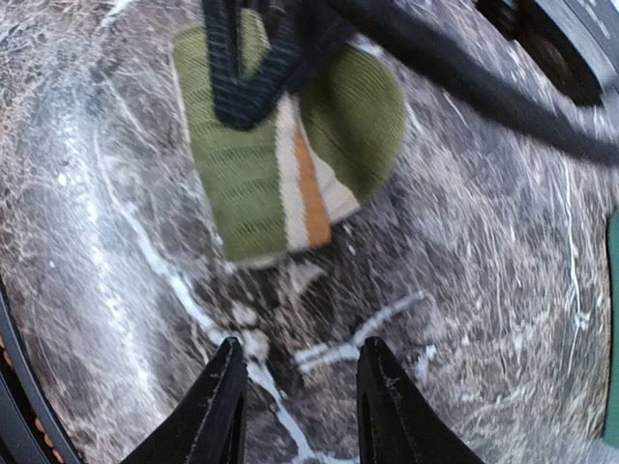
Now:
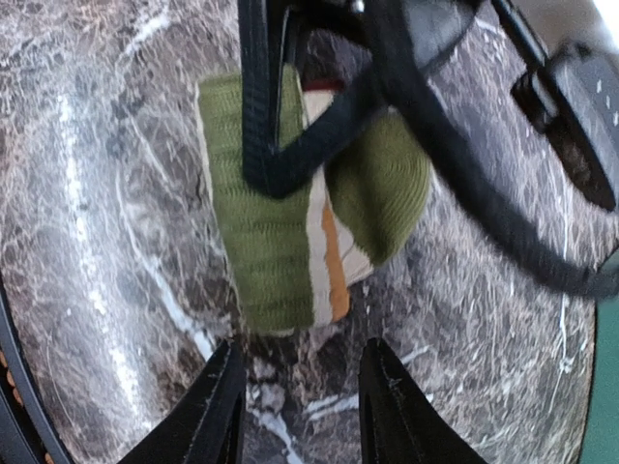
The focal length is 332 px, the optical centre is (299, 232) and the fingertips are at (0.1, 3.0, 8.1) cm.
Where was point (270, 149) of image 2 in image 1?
[233, 81]
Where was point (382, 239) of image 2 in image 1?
[363, 171]
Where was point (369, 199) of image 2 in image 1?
[347, 134]
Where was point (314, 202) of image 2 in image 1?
[283, 129]
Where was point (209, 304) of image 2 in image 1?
[184, 247]
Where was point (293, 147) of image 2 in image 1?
[255, 75]
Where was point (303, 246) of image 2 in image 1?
[273, 170]
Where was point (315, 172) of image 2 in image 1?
[280, 99]
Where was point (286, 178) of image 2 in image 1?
[252, 106]
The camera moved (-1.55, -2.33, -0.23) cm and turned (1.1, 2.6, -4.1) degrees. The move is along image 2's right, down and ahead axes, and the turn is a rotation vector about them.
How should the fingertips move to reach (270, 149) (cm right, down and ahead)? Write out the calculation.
In image 1: (233, 81)
Lens distortion: too large to triangulate
Depth by eye ≈ 9.8 cm
Right of the camera = (x - centre x) * depth / focal length = (270 - 299) * 9.8 / 332 = -0.9 cm
Down from the camera = (y - centre y) * depth / focal length = (149 - 232) * 9.8 / 332 = -2.5 cm
From the fingertips = (right, down, depth) - fingertips = (-0.9, -2.5, 9.8) - (0.1, 3.0, 8.1) = (-1.0, -5.5, 1.7) cm
Between the fingers? no
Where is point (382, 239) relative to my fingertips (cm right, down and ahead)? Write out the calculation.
In image 1: (363, 171)
Lens distortion: small
With the camera's turn undone = (363, 171) rotated by (-1.1, -2.6, 4.1) degrees = (351, 182)
Disparity in y = 182 - 239 = -57 px
Pixels from centre = 182 - 232 = -50 px
Depth = (focal length * move down - pixels from centre * move ahead) / disparity = (332 * (-2.33) - (-50) * (-0.23)) / (-57) = (-773.56 - 11.5) / (-57) = -785.06 / (-57) = 13.8 cm
Right of the camera = (x - centre x) * depth / focal length = (382 - 299) * 13.8 / 332 = 3.5 cm
Down from the camera = (y - centre y) * depth / focal length = (239 - 232) * 13.8 / 332 = 0.3 cm
From the fingertips = (right, down, depth) - fingertips = (3.5, 0.3, 13.8) - (0.1, 3.0, 8.1) = (3.4, -2.7, 5.7) cm
Between the fingers? no
